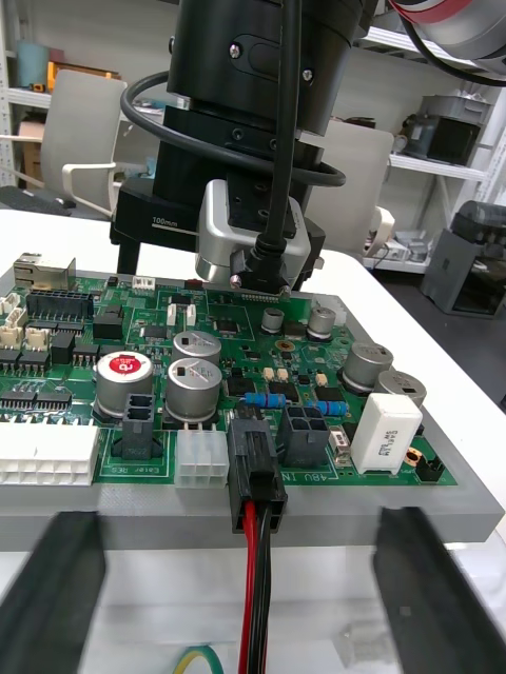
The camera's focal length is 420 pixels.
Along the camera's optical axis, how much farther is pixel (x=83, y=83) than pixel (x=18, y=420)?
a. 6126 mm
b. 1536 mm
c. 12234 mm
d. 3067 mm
b.
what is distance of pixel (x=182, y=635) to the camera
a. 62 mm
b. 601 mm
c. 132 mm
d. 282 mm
c.
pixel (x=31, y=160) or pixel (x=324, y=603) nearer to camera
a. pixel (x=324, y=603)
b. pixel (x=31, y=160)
a.
